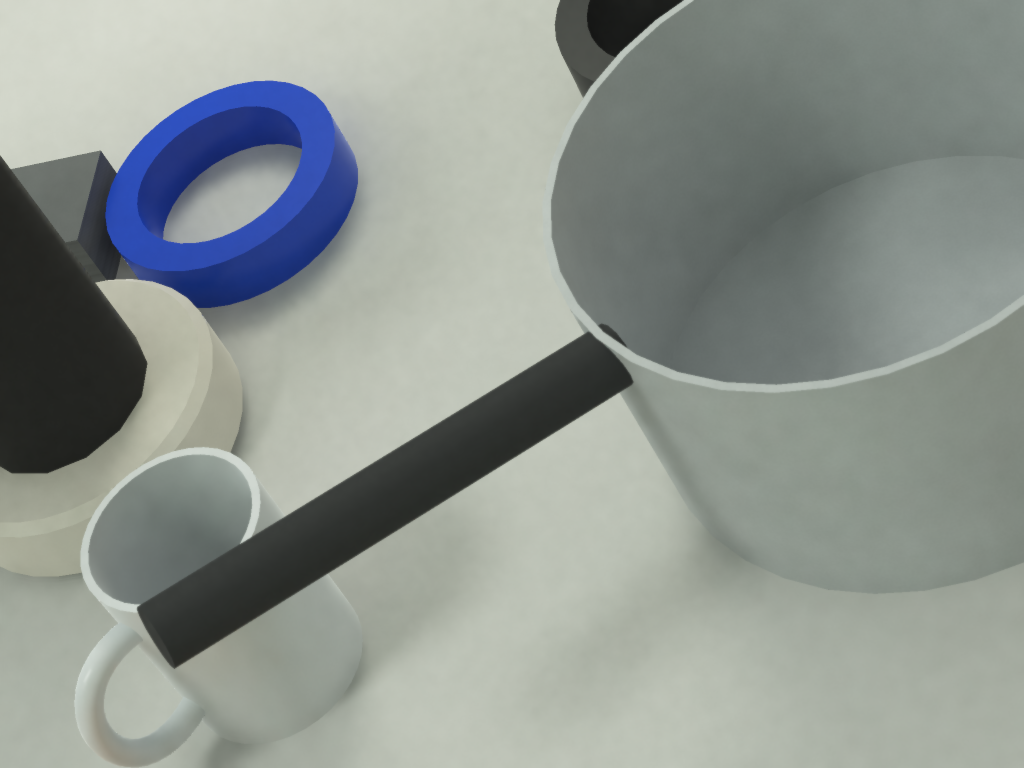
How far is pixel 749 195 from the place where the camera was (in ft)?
3.168

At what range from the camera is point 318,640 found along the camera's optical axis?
2.957 ft

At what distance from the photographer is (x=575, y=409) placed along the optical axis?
32.11 inches

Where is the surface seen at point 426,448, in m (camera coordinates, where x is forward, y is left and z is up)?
(0.801, 0.026, -0.020)

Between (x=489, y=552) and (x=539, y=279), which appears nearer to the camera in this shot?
(x=489, y=552)

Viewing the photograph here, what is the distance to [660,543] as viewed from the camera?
2.984ft

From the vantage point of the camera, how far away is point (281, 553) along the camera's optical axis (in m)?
0.784

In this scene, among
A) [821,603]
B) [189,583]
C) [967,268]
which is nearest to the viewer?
[189,583]

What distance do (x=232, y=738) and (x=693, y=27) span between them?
0.299 meters

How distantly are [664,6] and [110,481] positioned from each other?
0.299 metres

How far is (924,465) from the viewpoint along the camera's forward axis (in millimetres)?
803

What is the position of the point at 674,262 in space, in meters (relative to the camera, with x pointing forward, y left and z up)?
(0.951, -0.059, 0.044)

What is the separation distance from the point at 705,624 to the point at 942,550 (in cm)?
8.9

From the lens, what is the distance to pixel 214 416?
1000 mm

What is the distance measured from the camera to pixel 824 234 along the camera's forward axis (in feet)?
3.169

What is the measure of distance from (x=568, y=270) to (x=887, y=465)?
13.0 cm

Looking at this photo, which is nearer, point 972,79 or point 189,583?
point 189,583

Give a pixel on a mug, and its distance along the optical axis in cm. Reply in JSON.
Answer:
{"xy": [241, 670], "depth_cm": 88.6}
